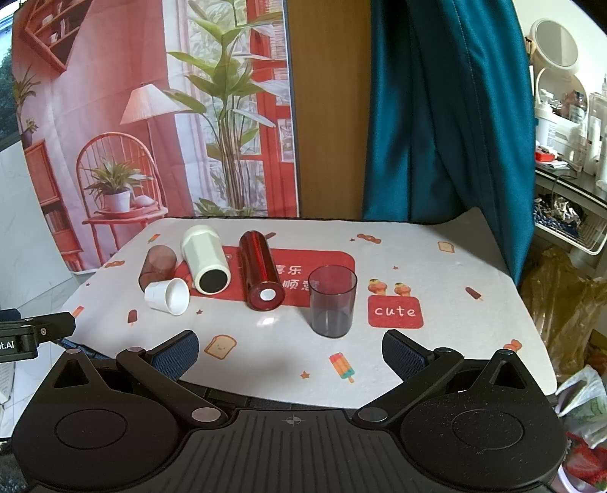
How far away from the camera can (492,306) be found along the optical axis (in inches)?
16.65

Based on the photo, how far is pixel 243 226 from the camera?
742 millimetres

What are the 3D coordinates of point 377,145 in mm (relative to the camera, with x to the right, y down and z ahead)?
(199, -274, 591)

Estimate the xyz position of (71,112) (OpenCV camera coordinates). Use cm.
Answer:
(-85.6, -59.6, 73.1)

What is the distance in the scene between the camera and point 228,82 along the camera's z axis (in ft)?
2.41

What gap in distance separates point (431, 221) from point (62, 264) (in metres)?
1.86

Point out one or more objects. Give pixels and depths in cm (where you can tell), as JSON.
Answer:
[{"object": "white printed cloth", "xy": [417, 273], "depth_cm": 52.6}, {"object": "red mat", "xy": [296, 276], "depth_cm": 55.0}, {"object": "teal curtain", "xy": [436, 113], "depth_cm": 45.7}, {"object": "smoky clear cup", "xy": [333, 301]}, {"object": "small white cup", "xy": [167, 296], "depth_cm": 45.1}, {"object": "brown clear cup", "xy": [157, 265]}]

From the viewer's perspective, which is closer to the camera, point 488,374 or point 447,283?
point 488,374

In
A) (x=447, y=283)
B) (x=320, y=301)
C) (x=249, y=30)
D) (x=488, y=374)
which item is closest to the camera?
(x=488, y=374)

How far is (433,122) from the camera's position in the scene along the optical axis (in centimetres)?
47.9

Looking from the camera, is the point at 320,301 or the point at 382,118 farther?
the point at 382,118

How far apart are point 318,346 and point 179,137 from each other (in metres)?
0.81

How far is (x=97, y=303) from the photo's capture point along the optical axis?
50.6 centimetres

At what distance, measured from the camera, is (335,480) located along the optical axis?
0.123ft

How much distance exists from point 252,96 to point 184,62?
0.857ft

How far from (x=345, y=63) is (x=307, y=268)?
51.4 centimetres

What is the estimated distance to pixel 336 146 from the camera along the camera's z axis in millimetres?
721

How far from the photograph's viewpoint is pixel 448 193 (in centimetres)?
60.2
